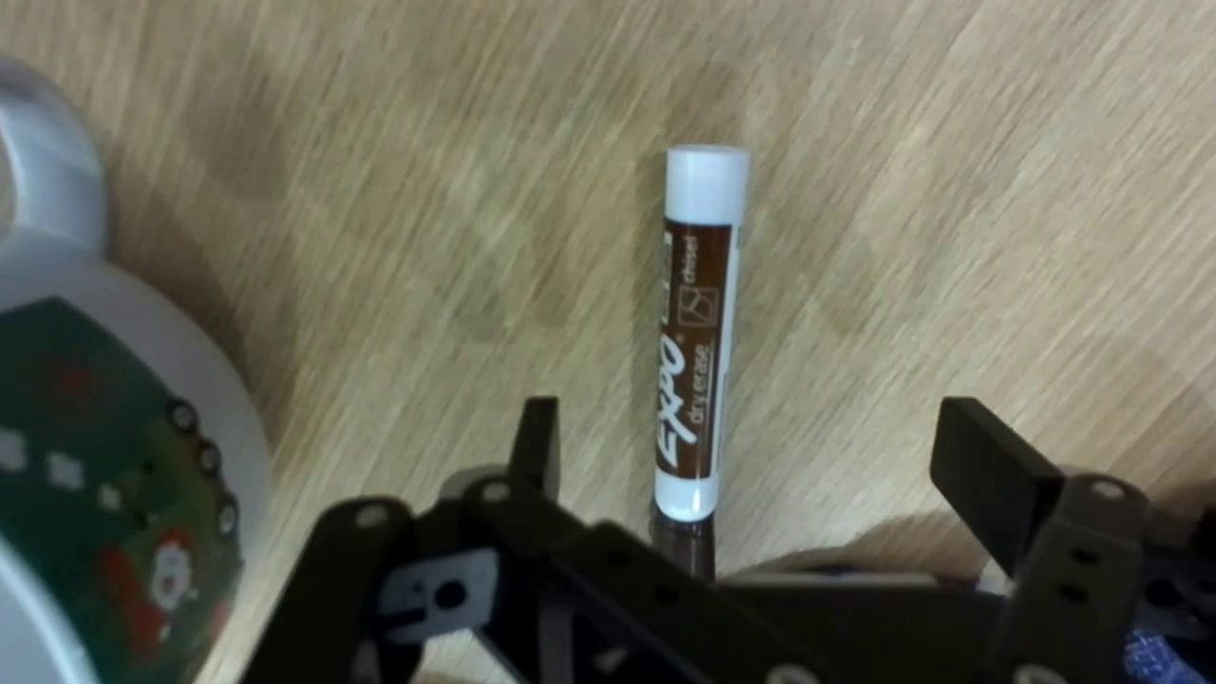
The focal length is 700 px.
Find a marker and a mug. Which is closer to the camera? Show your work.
Marker: pixel (707, 167), depth ≈ 14.0 cm
Mug: pixel (133, 440), depth ≈ 11.4 cm
Comparison: 11.4 < 14.0
Closer to the camera: mug
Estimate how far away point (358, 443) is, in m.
0.173
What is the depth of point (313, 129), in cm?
14.6
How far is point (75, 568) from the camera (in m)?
0.097
